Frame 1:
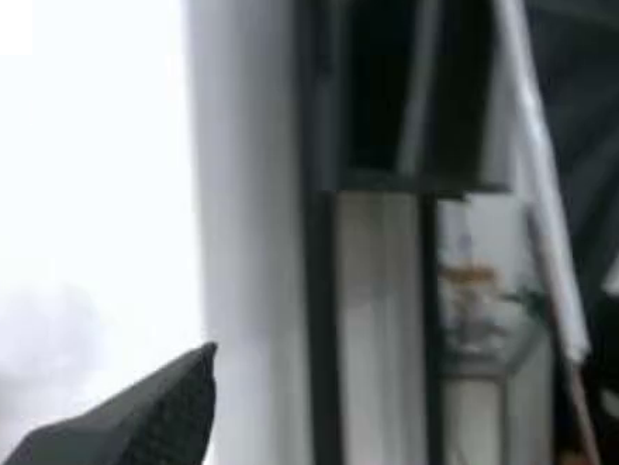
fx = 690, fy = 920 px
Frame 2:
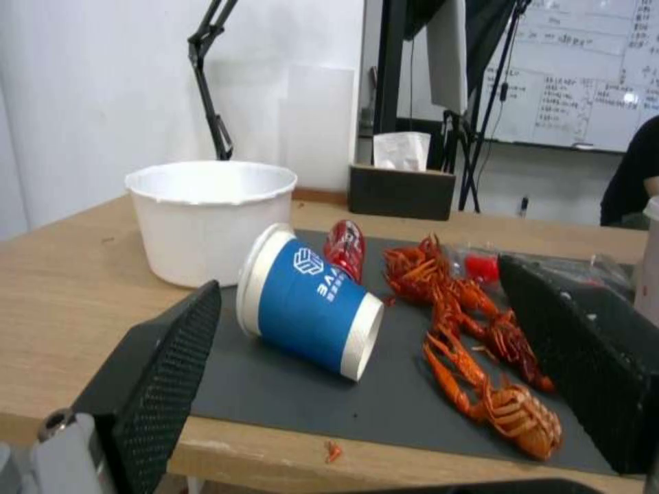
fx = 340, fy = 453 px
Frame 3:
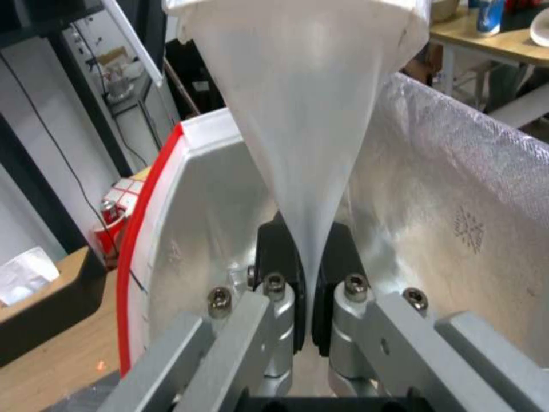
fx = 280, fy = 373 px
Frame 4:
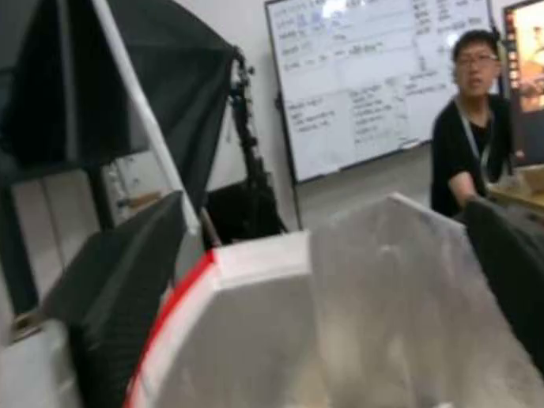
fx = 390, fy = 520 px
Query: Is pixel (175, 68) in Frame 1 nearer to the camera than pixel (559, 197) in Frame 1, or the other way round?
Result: Pixel (175, 68) in Frame 1.
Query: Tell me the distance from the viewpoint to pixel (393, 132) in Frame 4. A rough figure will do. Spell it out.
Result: Two thousand four hundred four millimetres.
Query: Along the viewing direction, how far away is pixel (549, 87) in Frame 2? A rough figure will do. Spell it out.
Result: Two thousand two hundred forty-four millimetres.
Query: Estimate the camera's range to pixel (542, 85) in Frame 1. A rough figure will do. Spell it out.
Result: One thousand one hundred eighteen millimetres.
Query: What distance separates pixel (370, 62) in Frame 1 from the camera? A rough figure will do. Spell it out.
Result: Eight hundred fifty-three millimetres.
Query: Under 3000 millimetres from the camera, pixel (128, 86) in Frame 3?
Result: Yes.
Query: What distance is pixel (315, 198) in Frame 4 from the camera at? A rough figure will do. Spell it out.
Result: Two thousand six hundred fifty-two millimetres.
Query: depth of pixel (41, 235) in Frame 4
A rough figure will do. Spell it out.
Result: Nine hundred seventy-one millimetres.
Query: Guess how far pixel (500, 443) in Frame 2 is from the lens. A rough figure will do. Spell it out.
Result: Two hundred forty-seven millimetres.
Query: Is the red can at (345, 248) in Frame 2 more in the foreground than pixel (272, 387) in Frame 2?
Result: No.
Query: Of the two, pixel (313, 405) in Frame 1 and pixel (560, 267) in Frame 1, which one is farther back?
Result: Pixel (560, 267) in Frame 1.
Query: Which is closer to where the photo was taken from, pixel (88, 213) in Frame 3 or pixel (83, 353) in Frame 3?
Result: Pixel (83, 353) in Frame 3.
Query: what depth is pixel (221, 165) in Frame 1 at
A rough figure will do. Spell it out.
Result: Eight hundred sixty-two millimetres.
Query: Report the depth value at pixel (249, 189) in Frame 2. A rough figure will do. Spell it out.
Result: Five hundred sixty-one millimetres.
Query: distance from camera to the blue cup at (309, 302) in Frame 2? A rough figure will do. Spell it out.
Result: Two hundred eighty-two millimetres.
